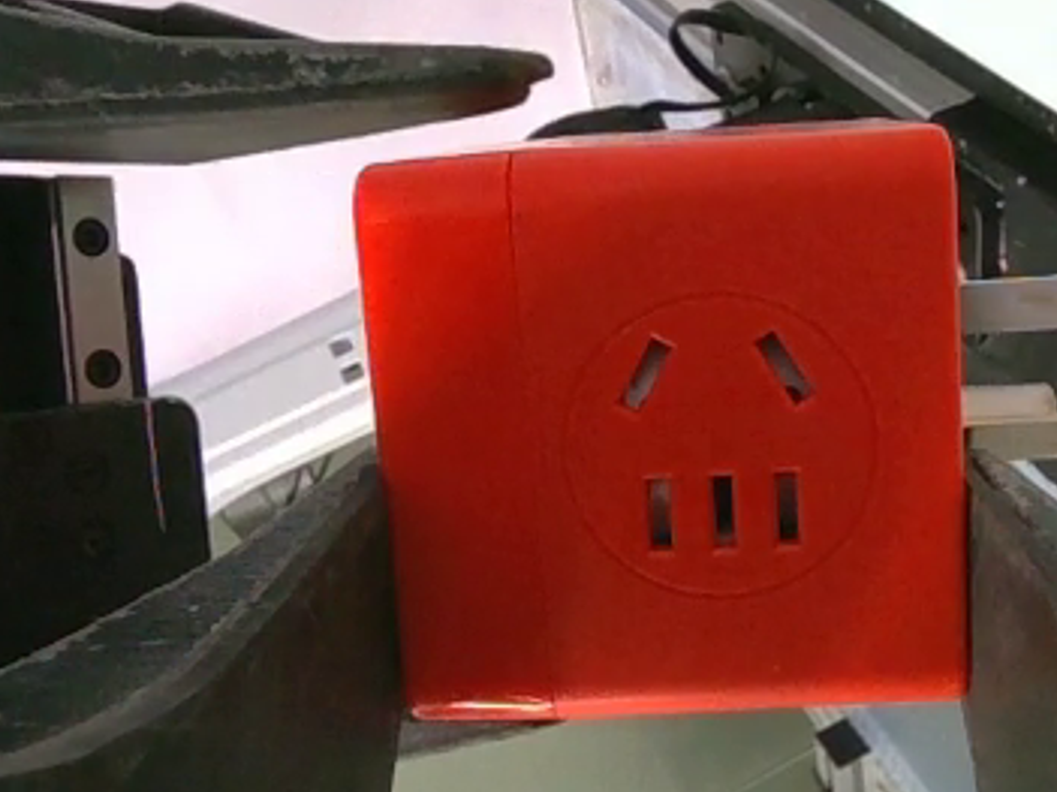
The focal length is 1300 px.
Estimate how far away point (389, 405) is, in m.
0.13
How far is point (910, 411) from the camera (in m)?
0.12
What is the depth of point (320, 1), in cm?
72.3
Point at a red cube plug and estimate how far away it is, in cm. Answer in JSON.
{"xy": [664, 314], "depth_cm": 12.4}
